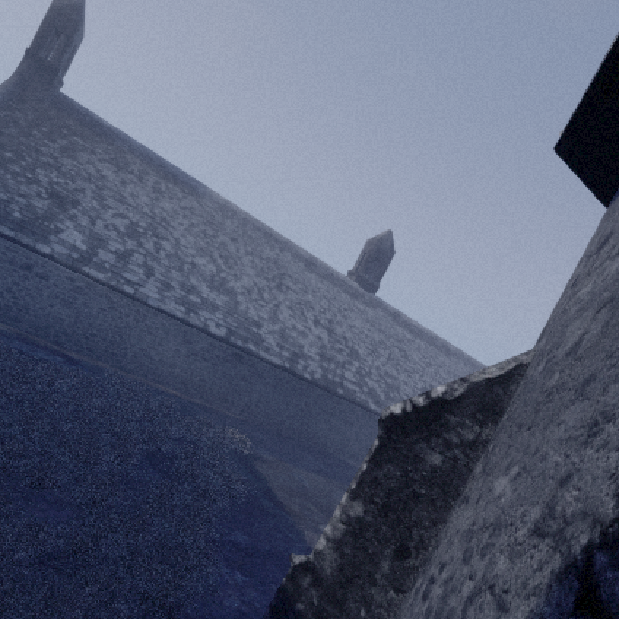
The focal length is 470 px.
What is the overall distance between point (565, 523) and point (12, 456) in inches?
364

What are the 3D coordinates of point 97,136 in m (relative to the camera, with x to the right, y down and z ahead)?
(-9.45, -7.54, 22.41)

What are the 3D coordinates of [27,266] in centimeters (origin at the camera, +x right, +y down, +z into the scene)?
(-990, -138, 1714)

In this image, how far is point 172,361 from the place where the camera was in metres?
19.4

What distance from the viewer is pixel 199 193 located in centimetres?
2488

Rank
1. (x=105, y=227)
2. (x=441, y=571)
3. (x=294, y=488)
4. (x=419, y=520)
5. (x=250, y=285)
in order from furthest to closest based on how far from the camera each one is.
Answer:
(x=250, y=285) → (x=105, y=227) → (x=294, y=488) → (x=419, y=520) → (x=441, y=571)

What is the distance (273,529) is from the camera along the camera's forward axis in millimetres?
10686

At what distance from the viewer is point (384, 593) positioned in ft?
12.8

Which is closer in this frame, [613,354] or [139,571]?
[613,354]

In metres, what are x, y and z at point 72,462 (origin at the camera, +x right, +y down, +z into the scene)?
(-4.51, 2.95, 8.79)

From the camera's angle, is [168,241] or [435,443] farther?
[168,241]

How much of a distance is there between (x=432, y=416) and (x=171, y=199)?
21174 mm

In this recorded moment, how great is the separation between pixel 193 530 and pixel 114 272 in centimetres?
1298

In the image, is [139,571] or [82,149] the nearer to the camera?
[139,571]

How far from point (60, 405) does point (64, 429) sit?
2.29 meters

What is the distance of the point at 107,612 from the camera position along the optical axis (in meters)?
5.24

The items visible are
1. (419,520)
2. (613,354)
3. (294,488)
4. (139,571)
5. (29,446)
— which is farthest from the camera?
(294,488)

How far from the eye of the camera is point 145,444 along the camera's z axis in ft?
35.6

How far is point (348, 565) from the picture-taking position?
4259mm

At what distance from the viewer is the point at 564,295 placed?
4.08 meters

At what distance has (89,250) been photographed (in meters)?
18.4

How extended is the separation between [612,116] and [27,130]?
2166 centimetres

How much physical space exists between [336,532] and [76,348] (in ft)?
53.4
